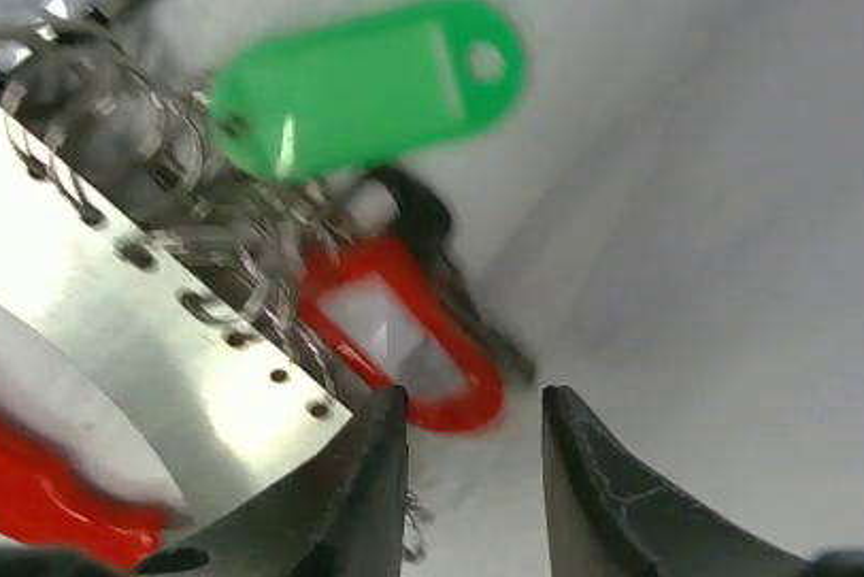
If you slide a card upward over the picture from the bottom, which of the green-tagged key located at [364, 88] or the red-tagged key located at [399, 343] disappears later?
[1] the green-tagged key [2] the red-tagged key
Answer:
1
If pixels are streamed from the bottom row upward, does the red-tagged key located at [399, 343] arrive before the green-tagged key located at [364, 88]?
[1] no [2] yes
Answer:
2
